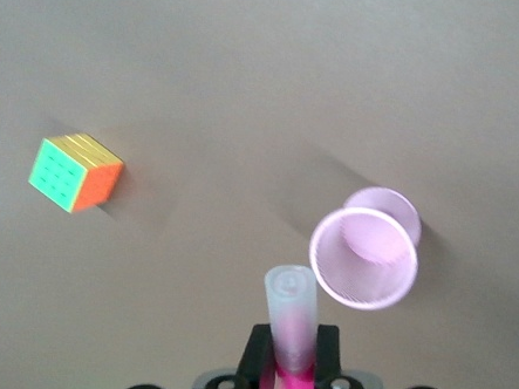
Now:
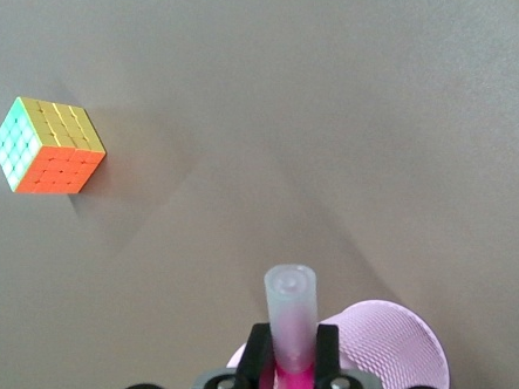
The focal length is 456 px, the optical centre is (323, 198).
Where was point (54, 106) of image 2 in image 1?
[68, 137]
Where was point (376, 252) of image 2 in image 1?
[356, 163]
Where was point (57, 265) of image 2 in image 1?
[105, 260]
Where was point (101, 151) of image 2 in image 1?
[119, 162]
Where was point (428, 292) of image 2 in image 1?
[393, 175]
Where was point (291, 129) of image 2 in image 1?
[276, 105]
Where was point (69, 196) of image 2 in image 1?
[97, 204]
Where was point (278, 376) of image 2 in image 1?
moved
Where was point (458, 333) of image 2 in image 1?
[416, 191]
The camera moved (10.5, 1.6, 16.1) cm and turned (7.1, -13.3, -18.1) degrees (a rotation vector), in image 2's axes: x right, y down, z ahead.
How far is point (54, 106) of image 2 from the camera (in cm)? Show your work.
Match in image 1: (68, 137)
Lens distortion: small
Corrected for the turn = (68, 137) rotated by (-7.1, 13.3, 18.1) degrees = (214, 143)
Disparity in x = 214 - 54 = 160 px
Pixels from centre = 214 - 323 = -109 px
Depth = (focal length · move right - pixels from centre · move ahead) / disparity = (456 · 10.5 - (-109) · 16.1) / 160 = (4788 - (-1754.9)) / 160 = 6542.9 / 160 = 40.9 cm
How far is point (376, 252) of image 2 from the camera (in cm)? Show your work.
Match in image 1: (356, 163)
Lens distortion: small
Corrected for the turn = (356, 163) rotated by (-7.1, 13.3, 18.1) degrees = (465, 248)
Disparity in x = 465 - 376 = 89 px
Pixels from centre = 465 - 323 = 142 px
Depth = (focal length · move right - pixels from centre · move ahead) / disparity = (456 · 10.5 - 142 · 16.1) / 89 = (4788 - 2286.2) / 89 = 2501.8 / 89 = 28.1 cm
